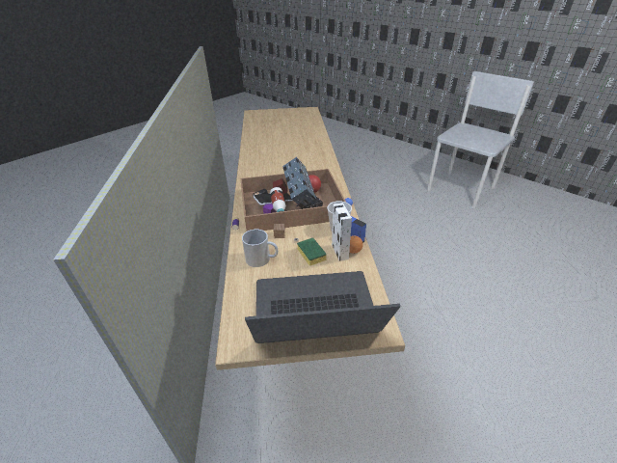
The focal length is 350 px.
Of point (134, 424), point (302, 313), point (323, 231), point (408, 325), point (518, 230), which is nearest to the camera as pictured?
point (302, 313)

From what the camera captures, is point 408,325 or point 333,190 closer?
point 333,190

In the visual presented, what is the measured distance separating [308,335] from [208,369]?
95.5 centimetres

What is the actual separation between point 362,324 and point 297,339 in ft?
0.62

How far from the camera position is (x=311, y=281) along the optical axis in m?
1.15

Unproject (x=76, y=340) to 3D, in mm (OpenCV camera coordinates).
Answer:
(-1200, 561, 1834)

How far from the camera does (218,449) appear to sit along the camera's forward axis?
1.42 meters

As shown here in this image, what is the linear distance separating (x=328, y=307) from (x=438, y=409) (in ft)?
2.86

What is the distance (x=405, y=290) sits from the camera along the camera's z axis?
6.787 ft

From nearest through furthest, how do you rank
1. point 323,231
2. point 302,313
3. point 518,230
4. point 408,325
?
1. point 302,313
2. point 323,231
3. point 408,325
4. point 518,230

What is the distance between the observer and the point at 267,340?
95.8 centimetres

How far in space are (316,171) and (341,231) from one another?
0.53 meters

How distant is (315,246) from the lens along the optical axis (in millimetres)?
1254

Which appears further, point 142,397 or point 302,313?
point 142,397

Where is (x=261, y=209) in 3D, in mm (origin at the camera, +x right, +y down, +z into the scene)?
(-197, -91, 1490)

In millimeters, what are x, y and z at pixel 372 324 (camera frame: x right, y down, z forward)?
(167, 243, 924)

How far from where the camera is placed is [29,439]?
1.46 meters

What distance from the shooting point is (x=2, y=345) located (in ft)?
5.95

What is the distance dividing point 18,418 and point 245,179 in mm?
1415

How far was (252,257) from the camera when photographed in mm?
1192

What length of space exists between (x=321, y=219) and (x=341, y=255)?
0.23m

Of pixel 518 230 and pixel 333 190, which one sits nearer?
pixel 333 190

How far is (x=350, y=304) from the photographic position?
3.507ft
